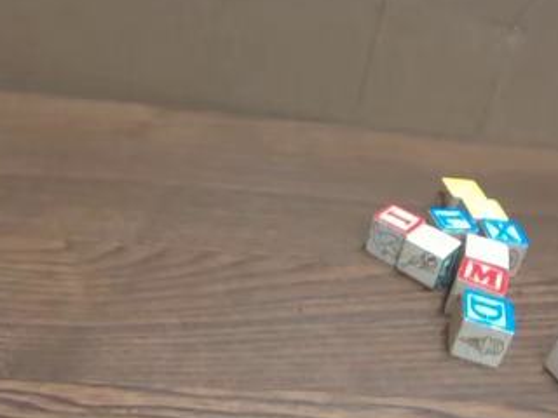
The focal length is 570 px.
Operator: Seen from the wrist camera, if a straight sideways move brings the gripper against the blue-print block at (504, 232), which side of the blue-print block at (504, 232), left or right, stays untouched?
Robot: Right
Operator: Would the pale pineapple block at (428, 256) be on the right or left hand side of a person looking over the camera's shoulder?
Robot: Right
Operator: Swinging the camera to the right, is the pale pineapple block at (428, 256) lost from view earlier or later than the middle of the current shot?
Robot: Later
